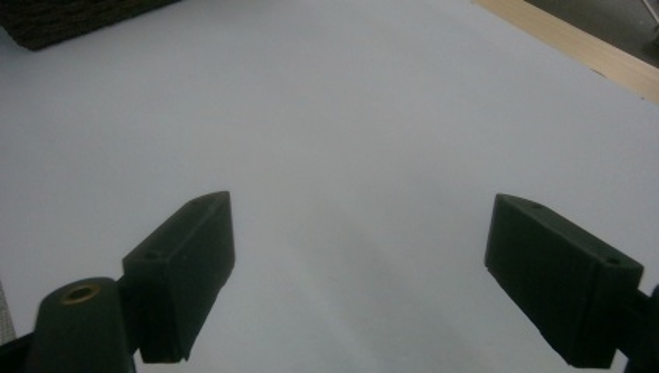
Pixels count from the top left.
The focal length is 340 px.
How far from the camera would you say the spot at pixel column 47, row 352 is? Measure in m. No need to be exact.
0.05 metres

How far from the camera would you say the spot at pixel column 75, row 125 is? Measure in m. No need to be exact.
0.28 metres

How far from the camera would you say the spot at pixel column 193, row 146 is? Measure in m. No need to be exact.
0.27 metres

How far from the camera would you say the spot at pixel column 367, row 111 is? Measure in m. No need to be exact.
0.29 metres

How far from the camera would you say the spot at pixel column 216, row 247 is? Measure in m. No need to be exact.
0.09 metres

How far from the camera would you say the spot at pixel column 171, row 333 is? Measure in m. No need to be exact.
0.07 metres

